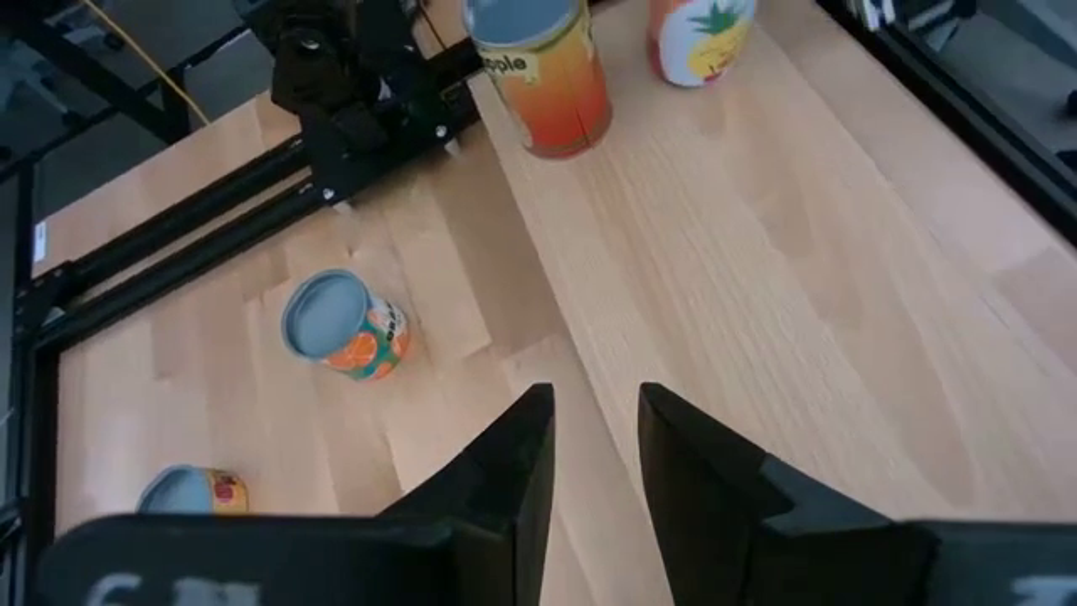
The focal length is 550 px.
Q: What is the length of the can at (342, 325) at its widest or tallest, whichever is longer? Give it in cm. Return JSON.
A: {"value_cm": 8}
